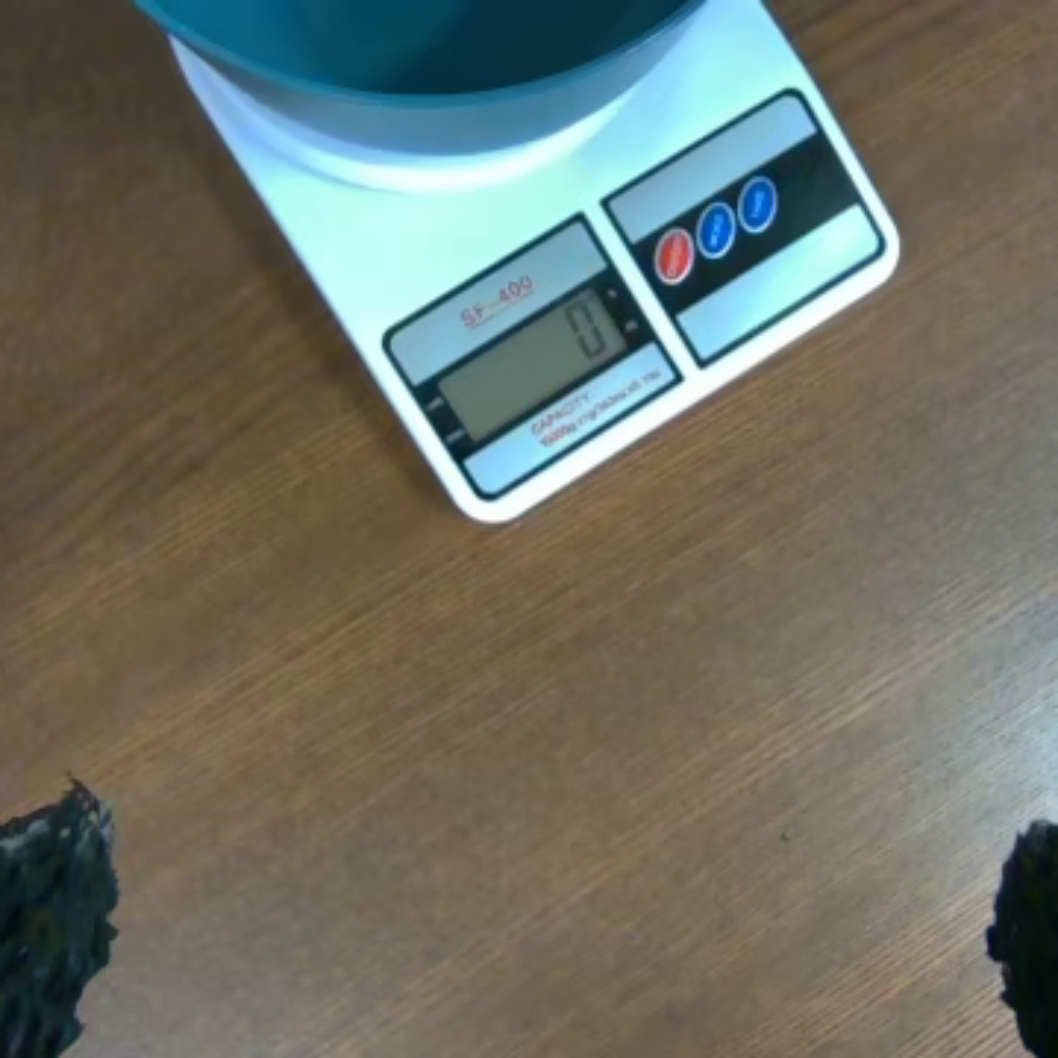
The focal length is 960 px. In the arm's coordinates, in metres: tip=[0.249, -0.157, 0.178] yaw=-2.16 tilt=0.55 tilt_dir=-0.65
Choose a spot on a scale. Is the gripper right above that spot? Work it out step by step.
Scale: at (565, 277)
Spot straight below the gripper: (544, 701)
Gap right in the image ≈ 0.005 m
Gap up in the image ≈ 0.121 m
Image right, in the arm's axes = (cos(yaw), sin(yaw)) = (cos(-2.16), sin(-2.16)) = (-0.556, -0.831)
Image up, in the arm's axes = (-sin(yaw), cos(yaw)) = (0.831, -0.556)
Move = gap right * image right + gap up * image up = 0.005 * (-0.556, -0.831) + 0.121 * (0.831, -0.556) = (0.098, -0.071) m
Goal = tip + move = (0.249, -0.157) + (0.098, -0.071) = (0.347, -0.228) m
Distance to move = sqrt(0.098^2 + (-0.071)^2) = 0.121 m
Lined up (within 0.02 m)? 0.121 >= 0.02, so no
